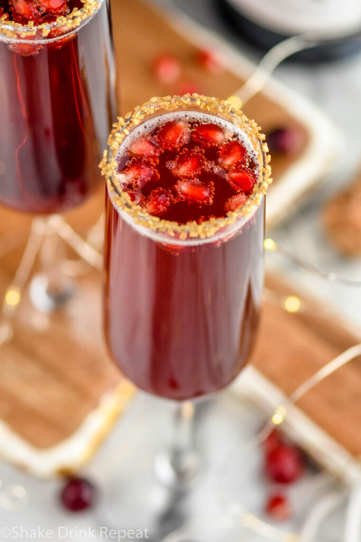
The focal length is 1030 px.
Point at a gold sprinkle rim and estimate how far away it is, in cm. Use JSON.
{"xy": [172, 106], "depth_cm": 35.6}
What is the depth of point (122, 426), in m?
0.50
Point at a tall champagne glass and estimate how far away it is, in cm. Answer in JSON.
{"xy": [182, 254], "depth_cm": 33.8}
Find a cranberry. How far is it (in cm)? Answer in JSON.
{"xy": [284, 464], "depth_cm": 48.3}
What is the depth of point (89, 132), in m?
0.40
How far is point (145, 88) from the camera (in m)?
0.58
